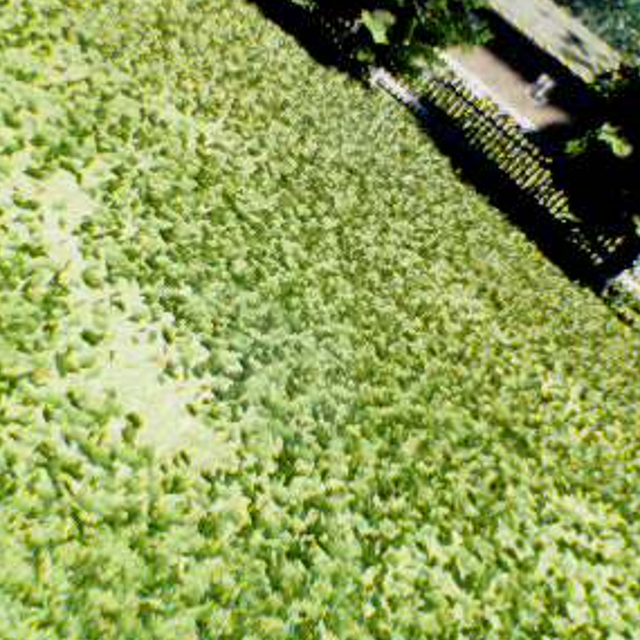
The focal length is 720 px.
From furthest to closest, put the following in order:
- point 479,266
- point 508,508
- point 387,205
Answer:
point 479,266
point 387,205
point 508,508

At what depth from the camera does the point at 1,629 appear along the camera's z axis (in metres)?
2.55

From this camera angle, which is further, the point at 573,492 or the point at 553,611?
the point at 573,492

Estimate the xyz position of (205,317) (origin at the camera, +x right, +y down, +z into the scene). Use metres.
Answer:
(-0.74, -0.04, 4.71)

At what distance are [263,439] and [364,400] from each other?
1.22 metres

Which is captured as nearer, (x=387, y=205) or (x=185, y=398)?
(x=185, y=398)

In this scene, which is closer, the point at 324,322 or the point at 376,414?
the point at 376,414

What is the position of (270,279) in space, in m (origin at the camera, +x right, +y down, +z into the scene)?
(-0.38, -0.35, 5.62)

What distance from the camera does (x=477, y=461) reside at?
18.7 feet

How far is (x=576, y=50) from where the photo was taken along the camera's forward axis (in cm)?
3636

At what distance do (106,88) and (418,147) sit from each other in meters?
9.27

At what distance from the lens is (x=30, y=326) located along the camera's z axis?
360 centimetres

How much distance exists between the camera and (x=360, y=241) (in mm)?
7710

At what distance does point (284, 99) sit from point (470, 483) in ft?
22.2

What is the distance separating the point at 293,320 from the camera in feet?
17.7

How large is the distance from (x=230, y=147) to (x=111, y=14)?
2.46 meters

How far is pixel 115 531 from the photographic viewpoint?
312 centimetres

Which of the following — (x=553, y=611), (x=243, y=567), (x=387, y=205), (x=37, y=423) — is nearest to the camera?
(x=37, y=423)

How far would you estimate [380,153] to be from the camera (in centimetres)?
1190

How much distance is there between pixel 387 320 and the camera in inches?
258

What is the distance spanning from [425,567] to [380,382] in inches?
62.3

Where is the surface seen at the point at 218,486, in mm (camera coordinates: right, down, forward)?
(-492, 784, 3656)

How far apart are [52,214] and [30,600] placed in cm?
257
